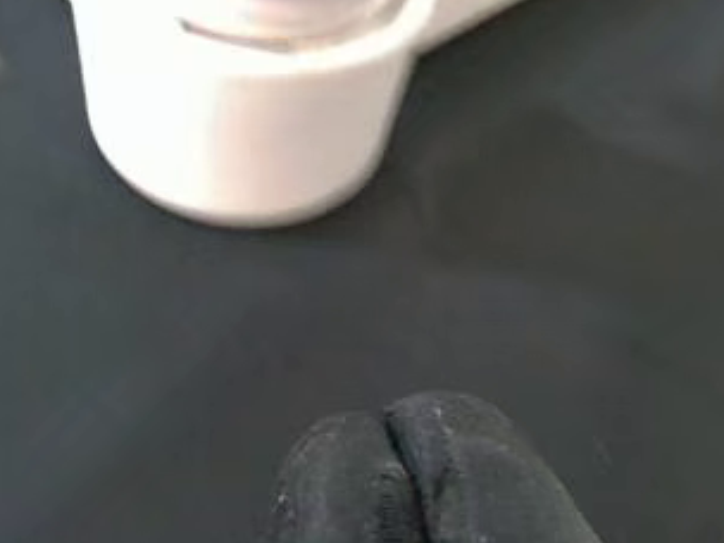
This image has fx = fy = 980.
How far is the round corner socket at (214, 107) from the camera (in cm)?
19.2
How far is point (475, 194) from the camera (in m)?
0.218
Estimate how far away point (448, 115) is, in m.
0.230
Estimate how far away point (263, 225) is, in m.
0.198
